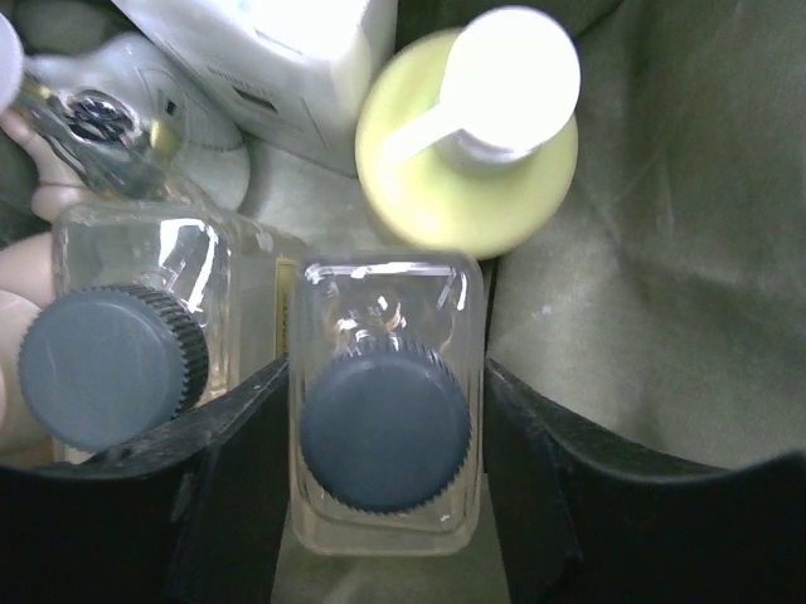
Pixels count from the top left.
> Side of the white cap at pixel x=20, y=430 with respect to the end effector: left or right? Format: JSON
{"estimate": "left"}
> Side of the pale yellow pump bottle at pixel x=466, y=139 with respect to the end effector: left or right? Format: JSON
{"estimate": "right"}
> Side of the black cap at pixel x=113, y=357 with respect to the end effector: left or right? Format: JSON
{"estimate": "left"}
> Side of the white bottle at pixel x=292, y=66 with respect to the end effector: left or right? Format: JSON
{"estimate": "left"}
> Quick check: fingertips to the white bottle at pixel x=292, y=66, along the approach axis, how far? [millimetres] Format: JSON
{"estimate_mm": 46}
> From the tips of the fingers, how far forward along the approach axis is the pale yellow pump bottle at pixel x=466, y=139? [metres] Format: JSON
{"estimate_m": 0.024}
